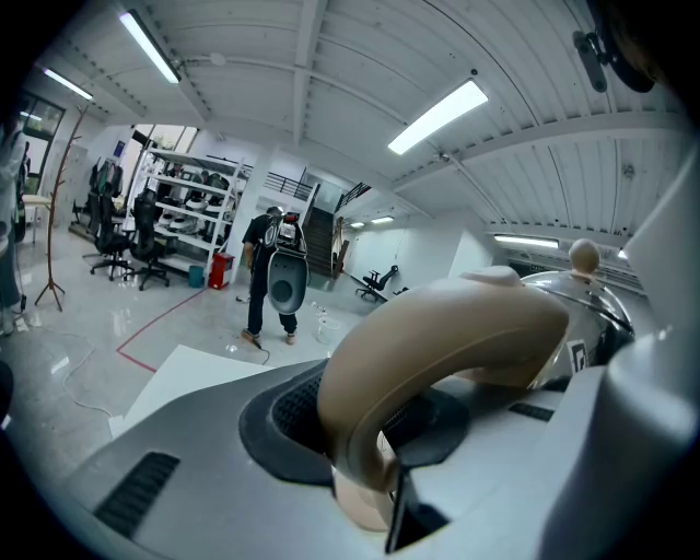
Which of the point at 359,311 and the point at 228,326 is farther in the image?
the point at 359,311

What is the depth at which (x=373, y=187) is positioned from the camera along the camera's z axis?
10.241 feet

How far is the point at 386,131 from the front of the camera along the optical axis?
5.849 ft

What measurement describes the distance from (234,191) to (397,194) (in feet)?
9.965

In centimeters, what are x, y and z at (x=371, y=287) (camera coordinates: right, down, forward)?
(56.4, 22.6, 444.8)

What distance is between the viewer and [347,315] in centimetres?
311.7

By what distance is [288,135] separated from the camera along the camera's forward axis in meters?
2.292

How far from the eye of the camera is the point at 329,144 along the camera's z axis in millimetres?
2474

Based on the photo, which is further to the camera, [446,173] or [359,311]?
[359,311]

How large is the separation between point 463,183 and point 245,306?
3.823 m

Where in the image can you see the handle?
[438,350]

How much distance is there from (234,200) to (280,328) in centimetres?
219.4

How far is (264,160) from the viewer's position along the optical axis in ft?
7.524

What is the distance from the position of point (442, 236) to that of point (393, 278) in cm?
172.2

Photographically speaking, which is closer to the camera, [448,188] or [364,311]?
[448,188]

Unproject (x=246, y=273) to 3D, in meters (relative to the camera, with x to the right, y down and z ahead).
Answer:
(-2.194, -0.102, 3.157)

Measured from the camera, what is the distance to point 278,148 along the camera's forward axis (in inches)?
92.63

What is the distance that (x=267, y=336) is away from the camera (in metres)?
1.715
